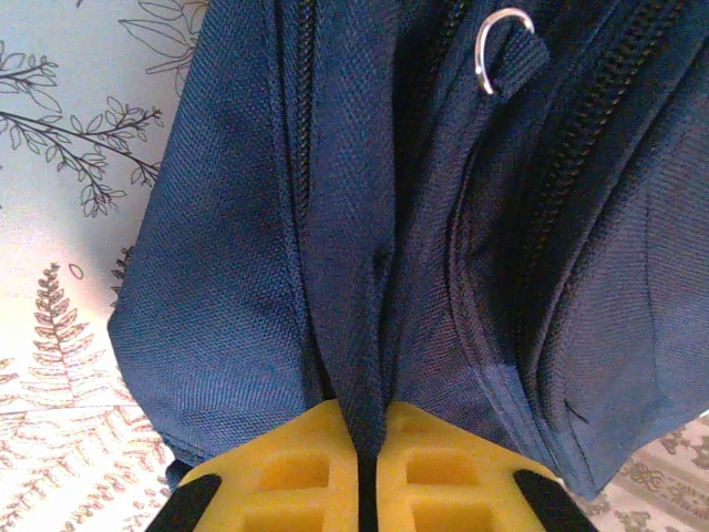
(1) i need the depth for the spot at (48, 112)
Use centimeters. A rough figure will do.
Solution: 11 cm
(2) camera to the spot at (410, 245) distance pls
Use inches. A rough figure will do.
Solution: 4 in
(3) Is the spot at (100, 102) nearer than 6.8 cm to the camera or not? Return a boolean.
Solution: False
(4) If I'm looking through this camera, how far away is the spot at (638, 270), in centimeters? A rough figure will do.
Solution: 11 cm
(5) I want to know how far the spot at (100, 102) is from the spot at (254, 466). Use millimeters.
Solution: 101 mm
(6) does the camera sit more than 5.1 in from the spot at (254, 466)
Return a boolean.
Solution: False
